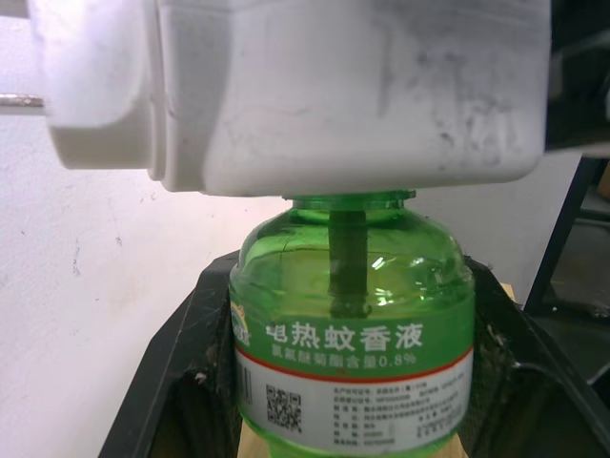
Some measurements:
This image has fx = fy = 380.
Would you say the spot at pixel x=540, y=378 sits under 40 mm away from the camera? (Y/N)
N

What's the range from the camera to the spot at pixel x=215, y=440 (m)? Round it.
0.06

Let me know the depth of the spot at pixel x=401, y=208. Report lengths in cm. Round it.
6

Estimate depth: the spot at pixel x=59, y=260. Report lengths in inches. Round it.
8

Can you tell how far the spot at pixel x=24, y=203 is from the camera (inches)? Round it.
7

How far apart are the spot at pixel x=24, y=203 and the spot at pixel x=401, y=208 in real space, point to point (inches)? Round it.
8

